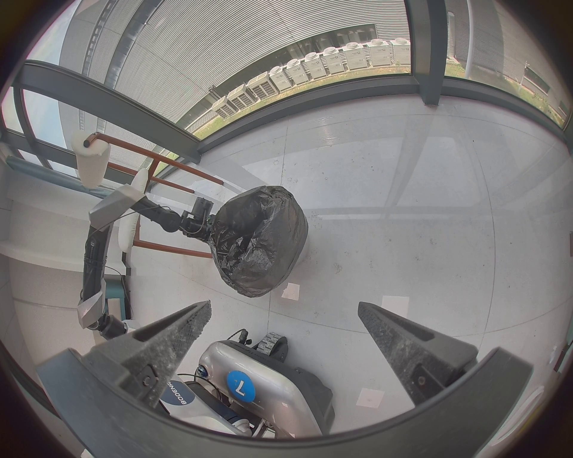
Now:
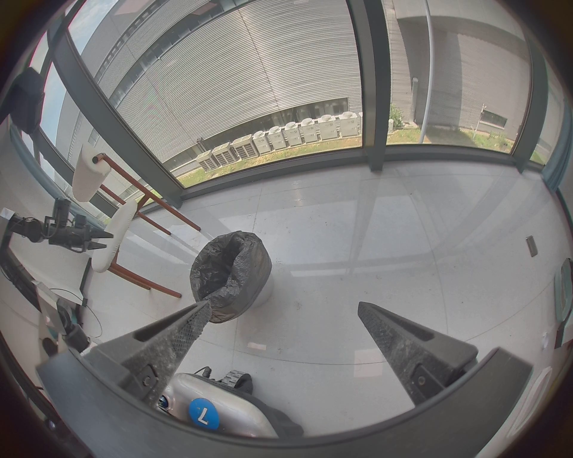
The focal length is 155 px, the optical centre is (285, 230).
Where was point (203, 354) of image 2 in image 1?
[239, 315]
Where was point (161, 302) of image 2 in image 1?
[195, 263]
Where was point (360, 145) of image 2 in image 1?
[407, 72]
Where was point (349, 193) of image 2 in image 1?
[400, 131]
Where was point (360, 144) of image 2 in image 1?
[406, 71]
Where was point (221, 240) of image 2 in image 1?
[243, 200]
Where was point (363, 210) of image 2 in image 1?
[418, 153]
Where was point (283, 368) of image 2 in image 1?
[319, 331]
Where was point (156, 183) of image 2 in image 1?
[167, 143]
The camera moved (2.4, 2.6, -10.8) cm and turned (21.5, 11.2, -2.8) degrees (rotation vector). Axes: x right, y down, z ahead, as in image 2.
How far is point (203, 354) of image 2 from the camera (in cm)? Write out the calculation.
Match in image 1: (239, 315)
Lens distortion: too large to triangulate
Depth by eye ≈ 52.8 cm
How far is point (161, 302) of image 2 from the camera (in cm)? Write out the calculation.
Match in image 1: (195, 263)
Lens distortion: too large to triangulate
Depth by eye ≈ 73.6 cm
